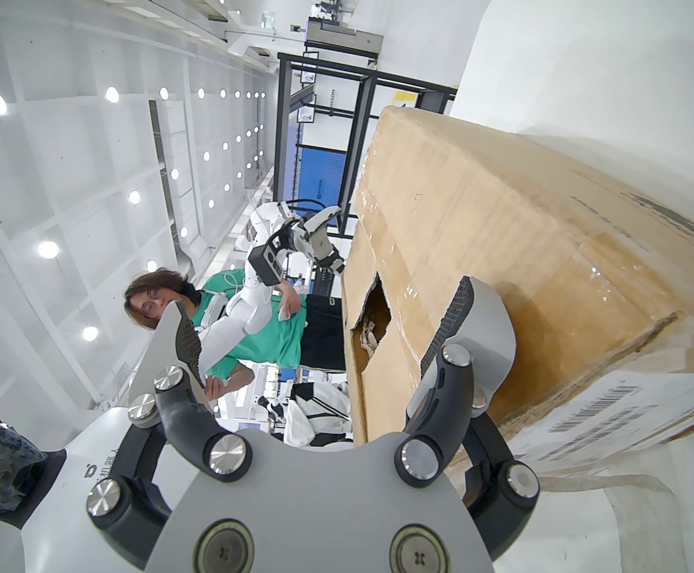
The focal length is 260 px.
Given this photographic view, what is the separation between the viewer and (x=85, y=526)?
0.322 metres

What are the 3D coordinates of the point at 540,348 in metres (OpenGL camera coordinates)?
(0.066, -0.021, -0.079)

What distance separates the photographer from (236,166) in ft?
18.834

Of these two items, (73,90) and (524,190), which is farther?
(73,90)

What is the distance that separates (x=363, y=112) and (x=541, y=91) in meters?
1.065

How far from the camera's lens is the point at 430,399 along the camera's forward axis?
2.74 inches

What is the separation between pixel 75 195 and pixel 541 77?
4217 millimetres

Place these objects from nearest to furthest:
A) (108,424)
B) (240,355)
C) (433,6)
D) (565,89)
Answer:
(565,89)
(108,424)
(240,355)
(433,6)

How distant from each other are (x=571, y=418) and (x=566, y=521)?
213mm

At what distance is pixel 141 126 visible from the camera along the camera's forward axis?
3550 mm

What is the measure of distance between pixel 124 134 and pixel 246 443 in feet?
15.484

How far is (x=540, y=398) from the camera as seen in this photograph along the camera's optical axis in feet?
0.250

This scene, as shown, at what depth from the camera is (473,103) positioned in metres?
0.367

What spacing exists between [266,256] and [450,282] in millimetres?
327

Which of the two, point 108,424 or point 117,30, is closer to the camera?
point 108,424

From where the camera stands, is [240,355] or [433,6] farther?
[433,6]

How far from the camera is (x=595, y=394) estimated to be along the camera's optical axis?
0.070 metres

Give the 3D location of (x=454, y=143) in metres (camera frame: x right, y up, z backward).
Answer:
(0.067, 0.076, -0.138)

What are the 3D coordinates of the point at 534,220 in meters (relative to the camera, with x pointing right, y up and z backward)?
(0.068, 0.020, -0.083)

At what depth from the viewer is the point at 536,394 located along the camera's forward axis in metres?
0.078

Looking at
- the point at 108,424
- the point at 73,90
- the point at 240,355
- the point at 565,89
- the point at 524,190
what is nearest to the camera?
the point at 524,190

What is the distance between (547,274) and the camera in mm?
78

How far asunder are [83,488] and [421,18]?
3489 mm
